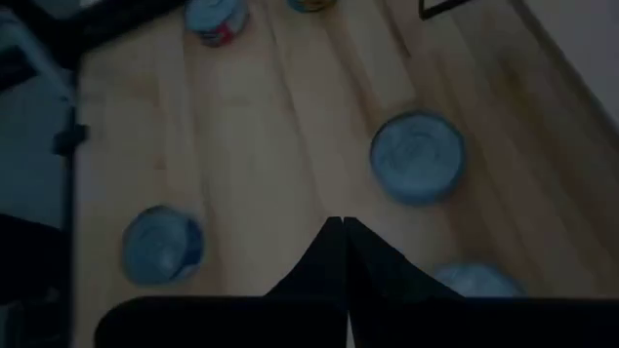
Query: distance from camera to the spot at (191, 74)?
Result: about 45.0cm
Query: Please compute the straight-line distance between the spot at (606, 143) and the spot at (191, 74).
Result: about 48.1cm
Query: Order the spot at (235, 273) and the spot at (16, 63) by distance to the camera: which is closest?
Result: the spot at (235, 273)
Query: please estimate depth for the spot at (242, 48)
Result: about 43.9cm
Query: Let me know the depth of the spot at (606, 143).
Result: about 28.1cm
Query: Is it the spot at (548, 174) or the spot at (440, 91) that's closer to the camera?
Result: the spot at (548, 174)
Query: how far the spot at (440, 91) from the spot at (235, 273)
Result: about 29.6cm
